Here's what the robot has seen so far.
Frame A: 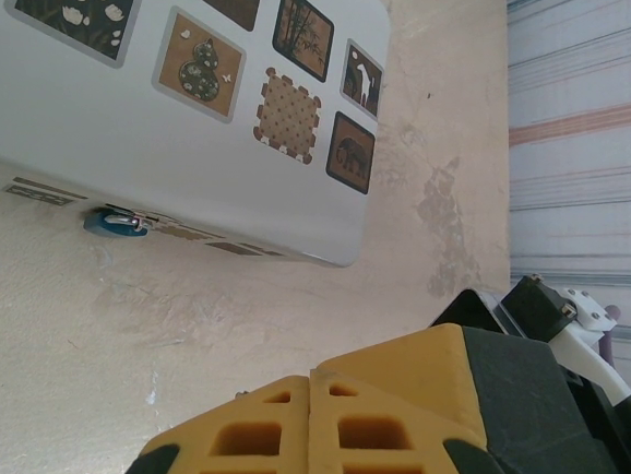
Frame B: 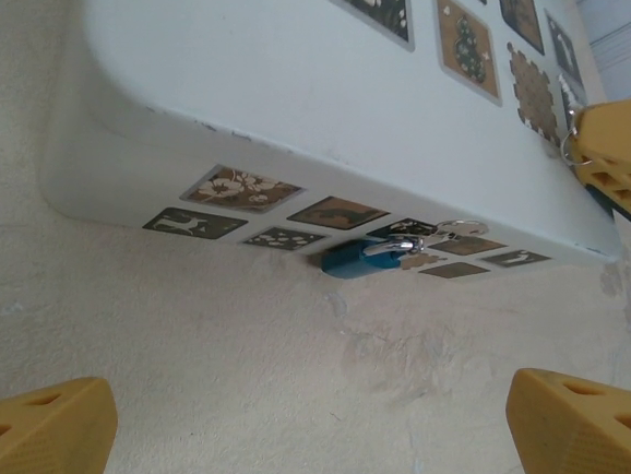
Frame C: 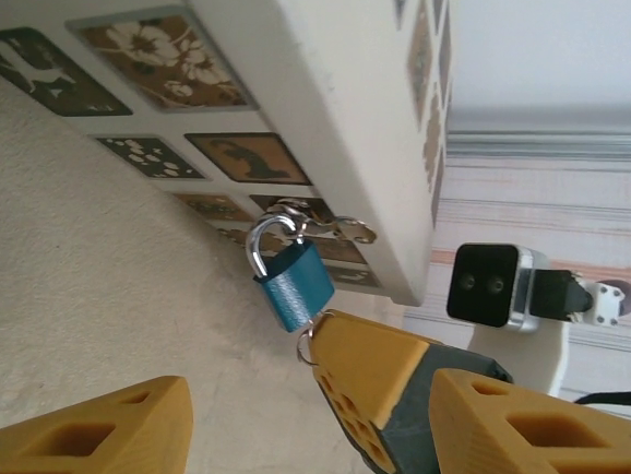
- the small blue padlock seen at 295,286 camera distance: 147 millimeters
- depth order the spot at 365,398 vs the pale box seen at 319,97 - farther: the spot at 365,398
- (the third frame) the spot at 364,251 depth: 170 millimeters
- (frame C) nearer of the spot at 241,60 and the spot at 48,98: the spot at 241,60
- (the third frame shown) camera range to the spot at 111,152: 133 millimeters
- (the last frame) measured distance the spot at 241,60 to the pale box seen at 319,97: 17 millimeters
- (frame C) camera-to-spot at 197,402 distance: 190 millimeters
